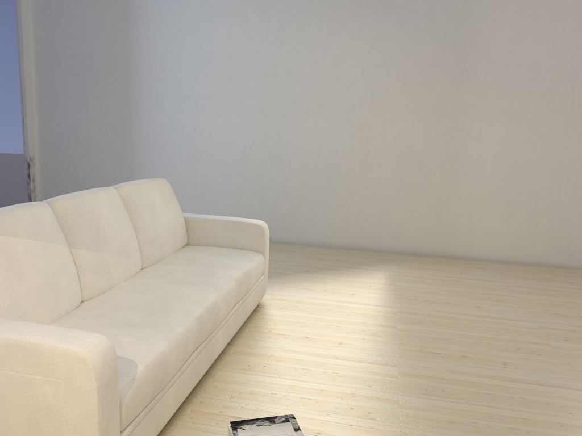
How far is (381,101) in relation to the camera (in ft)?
16.0

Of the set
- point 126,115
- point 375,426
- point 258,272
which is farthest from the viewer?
point 126,115

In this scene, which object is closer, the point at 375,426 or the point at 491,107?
the point at 375,426

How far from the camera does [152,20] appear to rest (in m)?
5.19

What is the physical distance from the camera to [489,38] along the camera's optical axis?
15.1 feet

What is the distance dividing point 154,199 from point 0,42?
3.31 m

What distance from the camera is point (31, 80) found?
5541 mm

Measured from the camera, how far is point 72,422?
153cm

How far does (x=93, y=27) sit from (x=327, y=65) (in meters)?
2.53

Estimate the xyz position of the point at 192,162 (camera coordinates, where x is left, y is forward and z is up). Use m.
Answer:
(1.05, 5.37, 0.59)

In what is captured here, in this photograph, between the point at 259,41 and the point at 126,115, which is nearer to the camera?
the point at 259,41

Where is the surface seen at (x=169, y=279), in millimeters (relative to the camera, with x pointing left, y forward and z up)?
(661, 2732, -331)

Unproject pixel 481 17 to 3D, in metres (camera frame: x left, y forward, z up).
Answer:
(-1.73, 4.58, 1.83)

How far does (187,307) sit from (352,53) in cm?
338

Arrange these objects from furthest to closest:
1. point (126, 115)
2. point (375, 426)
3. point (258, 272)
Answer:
point (126, 115), point (258, 272), point (375, 426)

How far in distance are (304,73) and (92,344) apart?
3965 millimetres

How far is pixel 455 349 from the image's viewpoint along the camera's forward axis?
2.90 metres

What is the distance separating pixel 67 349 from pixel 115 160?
436cm

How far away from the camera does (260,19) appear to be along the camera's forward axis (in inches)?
196

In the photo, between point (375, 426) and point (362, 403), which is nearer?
point (375, 426)

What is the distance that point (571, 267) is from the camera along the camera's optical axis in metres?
4.80

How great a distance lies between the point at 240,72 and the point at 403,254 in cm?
246

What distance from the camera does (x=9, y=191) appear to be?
5.40m
